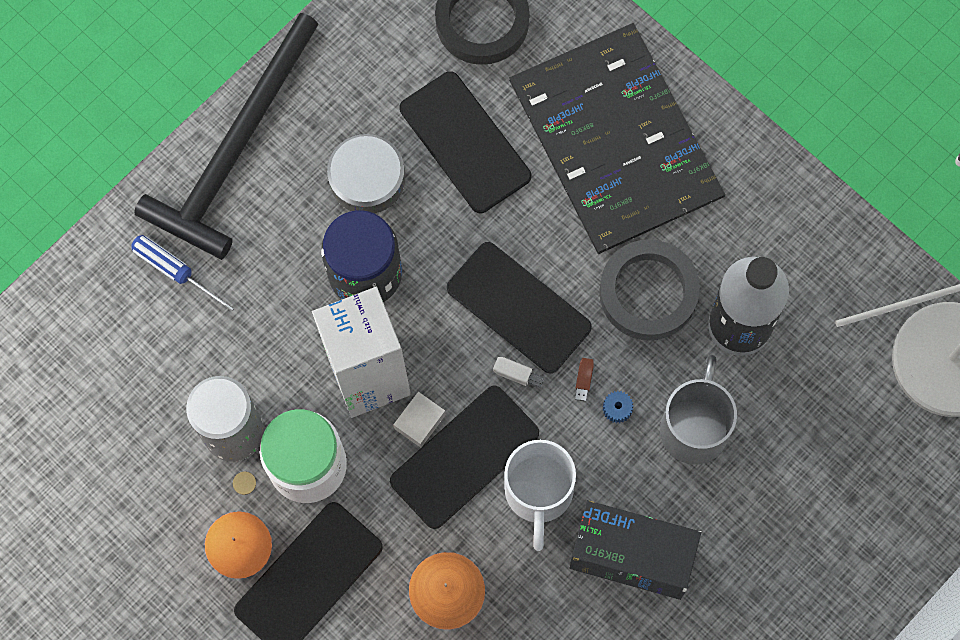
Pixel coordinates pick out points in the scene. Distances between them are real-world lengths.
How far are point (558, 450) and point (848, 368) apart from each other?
0.339 metres

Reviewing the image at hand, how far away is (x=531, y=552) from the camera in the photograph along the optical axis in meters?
2.088

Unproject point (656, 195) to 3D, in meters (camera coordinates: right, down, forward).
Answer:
(0.195, -0.138, 2.185)

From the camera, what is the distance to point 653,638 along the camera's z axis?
2062 mm

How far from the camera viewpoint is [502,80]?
7.332 feet

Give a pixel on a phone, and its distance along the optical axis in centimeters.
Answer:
(309, 576), 207.6 centimeters

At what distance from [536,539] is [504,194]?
39.9 cm

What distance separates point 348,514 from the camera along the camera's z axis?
82.42 inches

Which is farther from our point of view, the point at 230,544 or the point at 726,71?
the point at 726,71

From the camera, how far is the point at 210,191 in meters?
2.180

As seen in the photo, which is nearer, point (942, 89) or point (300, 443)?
point (300, 443)

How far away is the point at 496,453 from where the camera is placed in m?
2.109

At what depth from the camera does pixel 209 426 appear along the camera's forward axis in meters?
2.005

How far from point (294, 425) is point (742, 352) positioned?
49.0cm

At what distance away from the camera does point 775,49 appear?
310.4 centimetres

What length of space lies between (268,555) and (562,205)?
19.89 inches

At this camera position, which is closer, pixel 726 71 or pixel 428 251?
pixel 428 251

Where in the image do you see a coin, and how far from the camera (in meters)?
(244, 483), 2.111 meters

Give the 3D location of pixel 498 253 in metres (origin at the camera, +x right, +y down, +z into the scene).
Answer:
(0.020, -0.073, 2.170)
